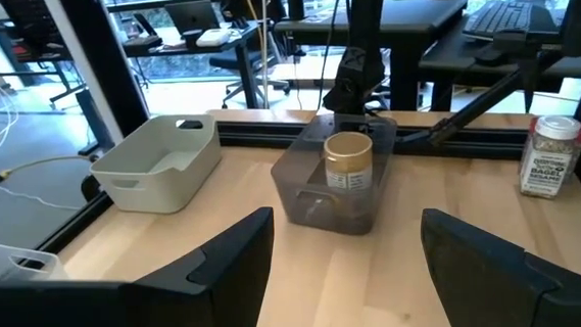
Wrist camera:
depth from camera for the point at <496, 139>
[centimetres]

It's roughly 54.6 cm from the lens.

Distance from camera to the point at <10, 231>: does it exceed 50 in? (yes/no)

Yes.

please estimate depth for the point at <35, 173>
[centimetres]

Looks like 258.2 cm.

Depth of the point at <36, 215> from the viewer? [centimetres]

It's roughly 210.7 cm from the lens.

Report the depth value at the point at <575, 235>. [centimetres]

The point at <575, 235> sits about 38.0 cm away.

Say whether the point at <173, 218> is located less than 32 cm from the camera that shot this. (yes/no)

No.

